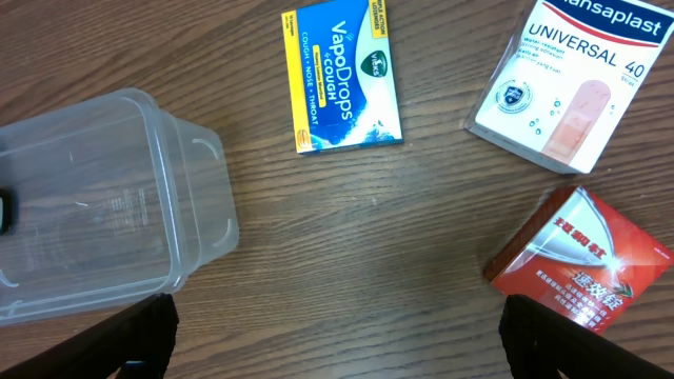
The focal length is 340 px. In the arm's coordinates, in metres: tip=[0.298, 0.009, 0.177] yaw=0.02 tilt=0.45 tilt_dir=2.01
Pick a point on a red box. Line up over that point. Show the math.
Red box: pixel (581, 261)
Going straight down, the gripper lands at: (379, 227)
Offset right in the picture: about 0.132 m
Offset up in the picture: about -0.014 m
Picture right, in the arm's axes = (cos(yaw), sin(yaw)) = (cos(0.02), sin(0.02)) = (1.000, 0.020)
Picture up, in the arm's axes = (-sin(yaw), cos(yaw)) = (-0.020, 1.000)
Move = offset right * picture right + offset up * picture up = 0.132 * (1.000, 0.020) + (-0.014) * (-0.020, 1.000) = (0.132, -0.011) m
Target = tip + move = (0.298, 0.009) + (0.132, -0.011) = (0.430, -0.002) m
Distance to move = sqrt(0.132^2 + (-0.011)^2) = 0.132 m
Lined up already (within 0.02 m)? 0.132 >= 0.02, so no
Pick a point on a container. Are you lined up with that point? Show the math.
Container: pixel (113, 168)
Going straight down, the gripper lands at: (379, 227)
Offset right in the picture: about -0.258 m
Offset up in the picture: about 0.047 m
Picture right, in the arm's axes = (cos(yaw), sin(yaw)) = (cos(0.02), sin(0.02)) = (1.000, 0.020)
Picture up, in the arm's axes = (-sin(yaw), cos(yaw)) = (-0.020, 1.000)
Move = offset right * picture right + offset up * picture up = -0.258 * (1.000, 0.020) + 0.047 * (-0.020, 1.000) = (-0.259, 0.042) m
Target = tip + move = (0.298, 0.009) + (-0.259, 0.042) = (0.039, 0.051) m
Distance to move = sqrt((-0.259)^2 + 0.042^2) = 0.262 m
Lined up (within 0.02 m)? 0.262 >= 0.02, so no
